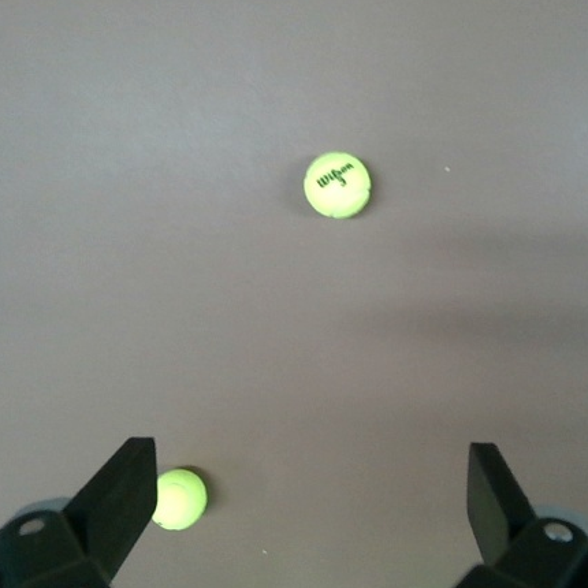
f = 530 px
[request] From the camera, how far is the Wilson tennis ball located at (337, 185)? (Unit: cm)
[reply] 53.7 cm
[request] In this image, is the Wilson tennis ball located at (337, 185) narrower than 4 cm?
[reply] nope
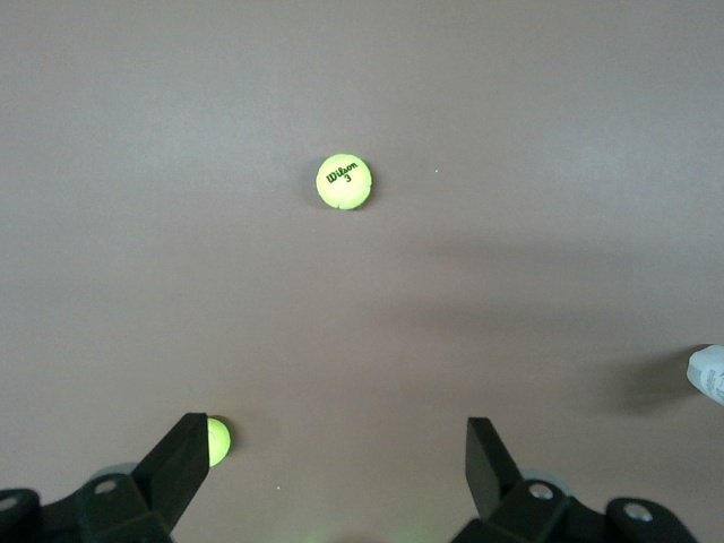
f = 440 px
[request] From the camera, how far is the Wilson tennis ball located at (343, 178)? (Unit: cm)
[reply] 52.7 cm
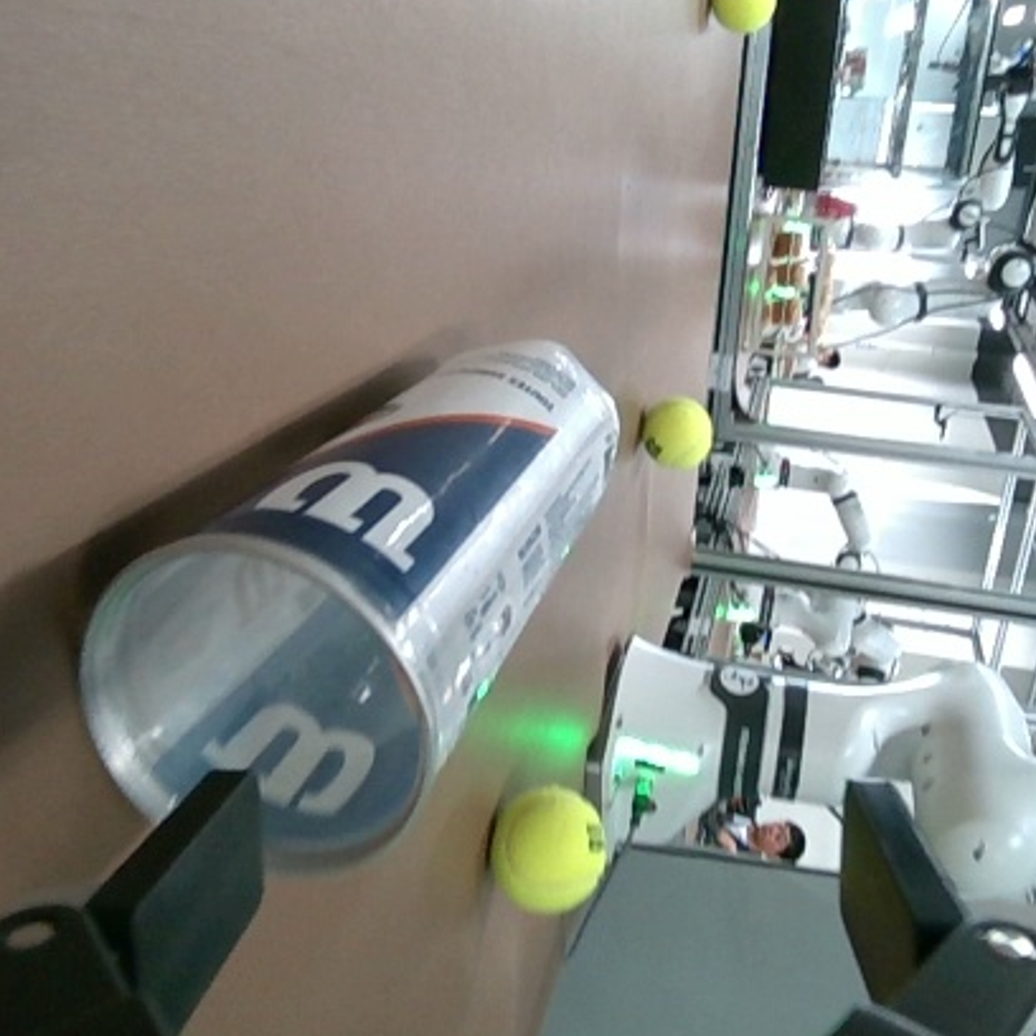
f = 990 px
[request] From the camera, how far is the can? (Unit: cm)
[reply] 21.5 cm
